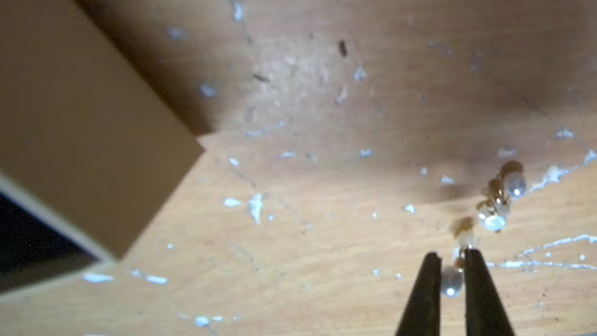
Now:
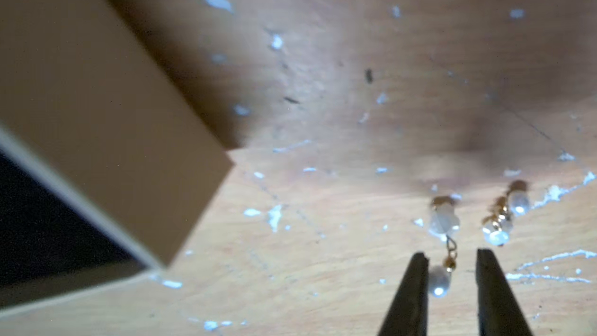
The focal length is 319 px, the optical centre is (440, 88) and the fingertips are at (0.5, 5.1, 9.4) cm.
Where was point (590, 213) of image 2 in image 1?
[592, 195]
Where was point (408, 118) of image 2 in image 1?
[390, 95]
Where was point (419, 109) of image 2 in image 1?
[401, 85]
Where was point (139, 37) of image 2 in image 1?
[88, 12]
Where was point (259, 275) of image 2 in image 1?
[246, 268]
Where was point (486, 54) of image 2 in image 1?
[470, 20]
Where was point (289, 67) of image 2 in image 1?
[254, 40]
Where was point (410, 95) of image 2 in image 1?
[389, 69]
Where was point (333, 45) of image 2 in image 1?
[300, 14]
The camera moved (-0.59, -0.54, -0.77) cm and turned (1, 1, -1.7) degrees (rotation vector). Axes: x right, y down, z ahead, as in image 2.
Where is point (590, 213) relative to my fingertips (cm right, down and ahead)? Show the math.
Match in image 1: (592, 195)
Lens distortion: small
Corrected for the turn = (592, 195) rotated by (-1, -1, 1.7) degrees = (583, 205)
Disparity in y = 205 - 213 = -8 px, too small to triangulate
Estimated depth ≈ 12.2 cm
Right of the camera ≈ 5.7 cm
Down from the camera ≈ 4.5 cm
Offset = (right, down, depth) - fingertips = (5.7, 4.5, 12.2) - (0.5, 5.1, 9.4) = (5.2, -0.6, 2.8) cm
Between the fingers? no
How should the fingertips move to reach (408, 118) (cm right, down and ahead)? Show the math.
Match in image 1: (390, 95)
Lens distortion: small
Corrected for the turn = (390, 95) rotated by (-1, -1, 1.7) degrees = (384, 99)
Disparity in x = 384 - 408 = -24 px
Pixels from centre = 384 - 440 = -56 px
Depth = (focal length · move right - pixels from centre · move ahead) / disparity = (319 · (-0.59) - (-56) · (-0.77)) / (-24) = (-188.21 - 43.12) / (-24) = -231.33 / (-24) = 9.6 cm
Right of the camera = (x - centre x) · depth / focal length = (408 - 440) · 9.6 / 319 = -1.0 cm
Down from the camera = (y - centre y) · depth / focal length = (118 - 88) · 9.6 / 319 = 0.9 cm
Offset = (right, down, depth) - fingertips = (-1.0, 0.9, 9.6) - (0.5, 5.1, 9.4) = (-1.5, -4.2, 0.2) cm
Between the fingers? no
